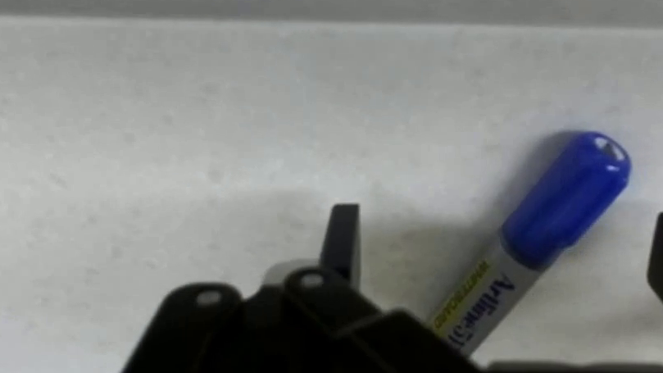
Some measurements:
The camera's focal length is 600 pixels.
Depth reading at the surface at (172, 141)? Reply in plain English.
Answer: About 17.8 cm from the camera.
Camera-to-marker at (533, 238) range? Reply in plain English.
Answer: Roughly 15.8 cm.
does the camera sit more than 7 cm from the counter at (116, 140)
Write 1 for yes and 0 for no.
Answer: 1
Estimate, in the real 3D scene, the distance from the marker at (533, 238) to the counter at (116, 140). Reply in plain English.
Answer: It comes to 12.1 cm.
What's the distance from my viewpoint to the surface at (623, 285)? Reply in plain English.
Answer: That's 18.4 cm.
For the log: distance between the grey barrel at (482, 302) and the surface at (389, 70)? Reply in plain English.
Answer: That's roughly 7.3 cm.
